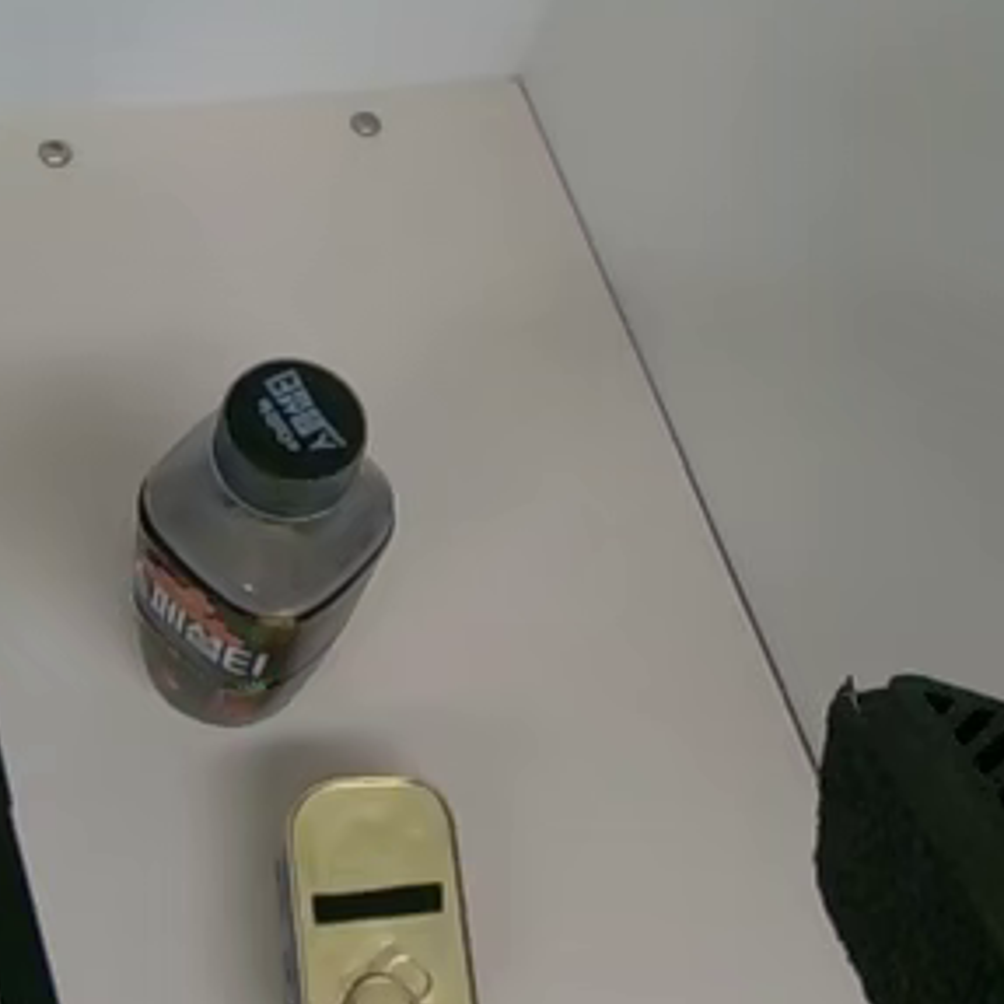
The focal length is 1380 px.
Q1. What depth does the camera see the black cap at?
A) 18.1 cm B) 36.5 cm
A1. B

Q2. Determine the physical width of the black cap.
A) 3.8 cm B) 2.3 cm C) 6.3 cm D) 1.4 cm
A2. A

